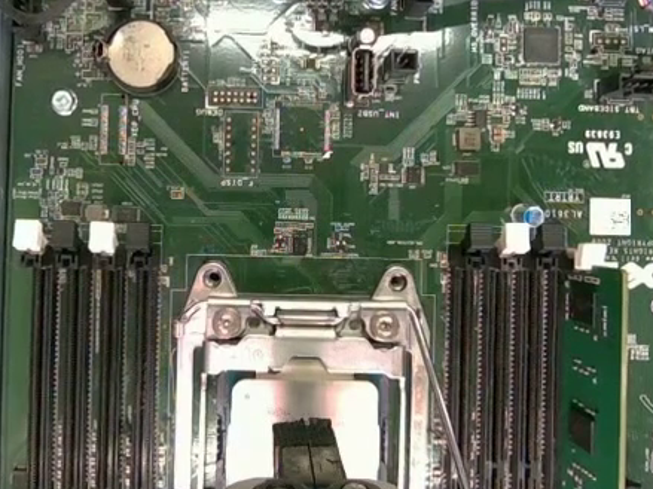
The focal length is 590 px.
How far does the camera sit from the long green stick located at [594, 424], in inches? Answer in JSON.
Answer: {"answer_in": 6.6}
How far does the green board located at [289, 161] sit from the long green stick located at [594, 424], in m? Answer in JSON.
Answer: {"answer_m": 0.111}
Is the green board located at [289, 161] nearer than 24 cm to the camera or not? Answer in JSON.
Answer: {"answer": true}
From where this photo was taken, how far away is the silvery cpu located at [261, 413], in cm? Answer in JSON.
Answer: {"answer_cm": 17.2}
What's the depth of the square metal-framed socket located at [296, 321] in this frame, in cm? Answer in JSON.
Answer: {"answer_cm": 17.4}
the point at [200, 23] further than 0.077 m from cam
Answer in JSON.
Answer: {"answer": true}
